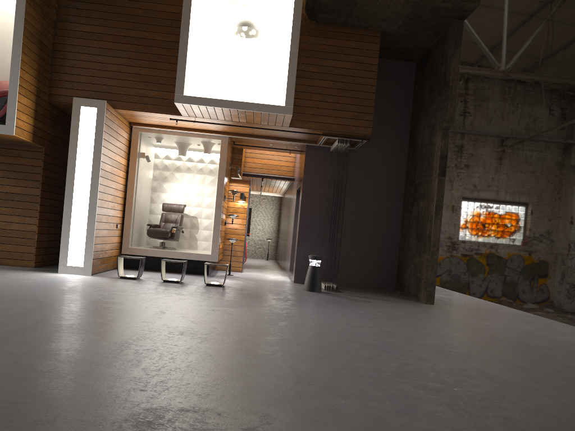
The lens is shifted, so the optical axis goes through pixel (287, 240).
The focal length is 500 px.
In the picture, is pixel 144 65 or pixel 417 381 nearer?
pixel 417 381

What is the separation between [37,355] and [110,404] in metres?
1.15

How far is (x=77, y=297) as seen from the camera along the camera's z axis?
20.5ft

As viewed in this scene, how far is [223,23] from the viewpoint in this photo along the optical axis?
33.1 ft

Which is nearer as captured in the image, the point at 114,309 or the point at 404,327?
the point at 114,309

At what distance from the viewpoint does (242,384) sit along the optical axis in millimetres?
3270

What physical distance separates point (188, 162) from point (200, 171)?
14.3 inches

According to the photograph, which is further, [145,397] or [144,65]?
[144,65]

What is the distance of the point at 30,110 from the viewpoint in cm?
846

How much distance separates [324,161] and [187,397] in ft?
27.8

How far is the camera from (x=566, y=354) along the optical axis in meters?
5.37

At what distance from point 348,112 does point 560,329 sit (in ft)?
17.0

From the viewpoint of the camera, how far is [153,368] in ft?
11.3

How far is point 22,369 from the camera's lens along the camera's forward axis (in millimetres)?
3173

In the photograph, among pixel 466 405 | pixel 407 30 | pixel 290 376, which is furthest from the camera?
pixel 407 30

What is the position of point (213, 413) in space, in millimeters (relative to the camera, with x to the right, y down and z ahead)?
(-402, 944, 2705)

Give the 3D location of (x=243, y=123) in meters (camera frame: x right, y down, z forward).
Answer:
(-0.82, -2.22, 9.42)

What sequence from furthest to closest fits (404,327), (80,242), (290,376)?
(80,242) → (404,327) → (290,376)

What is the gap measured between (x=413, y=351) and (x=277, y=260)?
14.3m

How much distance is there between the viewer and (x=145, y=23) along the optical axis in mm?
9213

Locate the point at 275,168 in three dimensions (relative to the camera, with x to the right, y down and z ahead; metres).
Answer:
(-0.32, -1.99, 13.78)

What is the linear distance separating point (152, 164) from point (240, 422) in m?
10.2

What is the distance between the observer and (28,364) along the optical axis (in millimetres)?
3289
